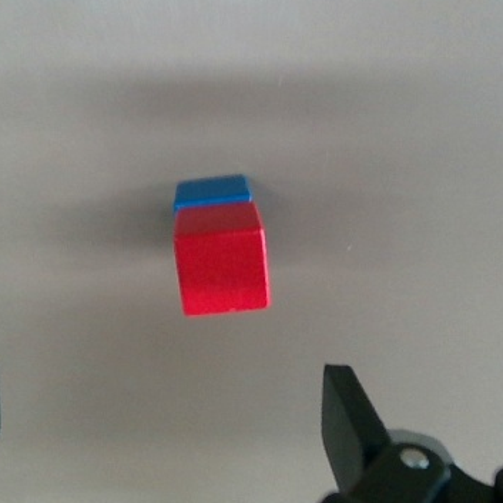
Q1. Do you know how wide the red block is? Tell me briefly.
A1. Around 4.7 cm, I'd say.

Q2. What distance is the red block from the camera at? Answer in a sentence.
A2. Its depth is about 29.6 cm.

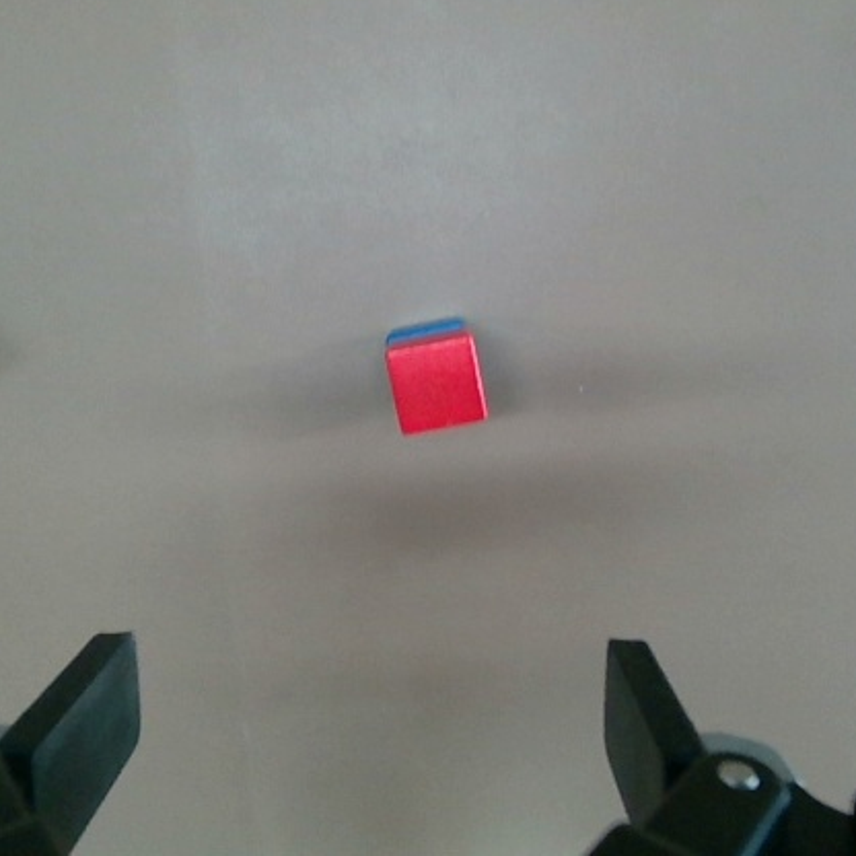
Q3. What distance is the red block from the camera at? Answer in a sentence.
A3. Its depth is about 44.7 cm.

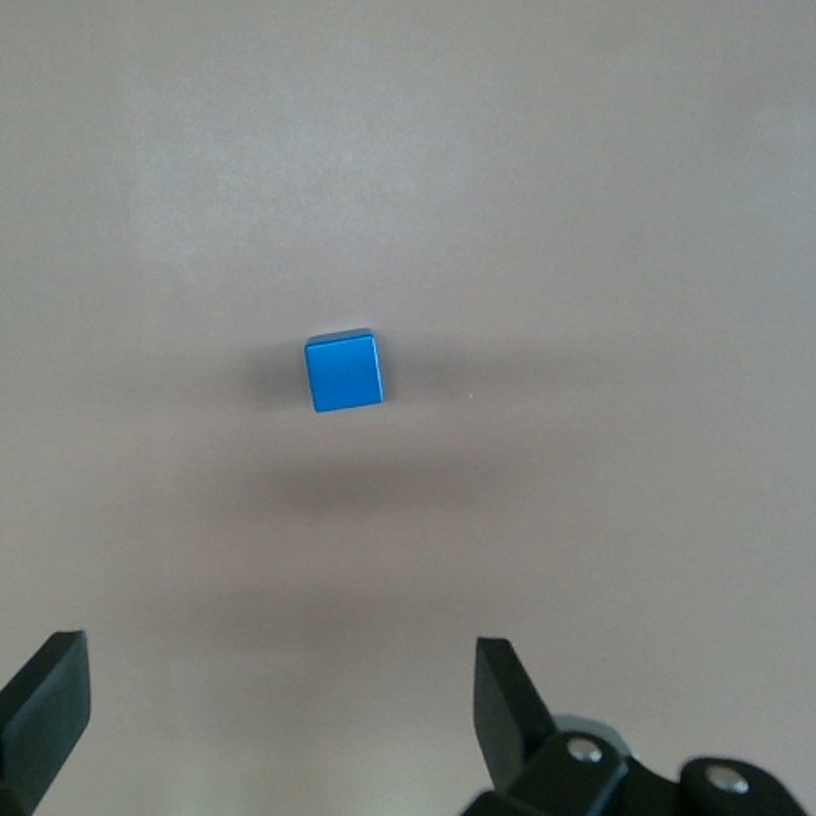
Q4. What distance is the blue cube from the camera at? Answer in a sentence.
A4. Its depth is about 46.1 cm.

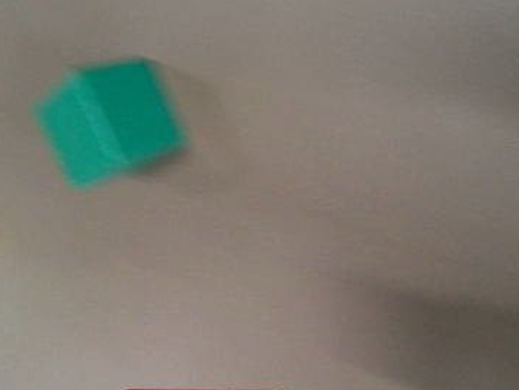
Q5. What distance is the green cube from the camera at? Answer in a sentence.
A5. Its depth is about 27.9 cm.

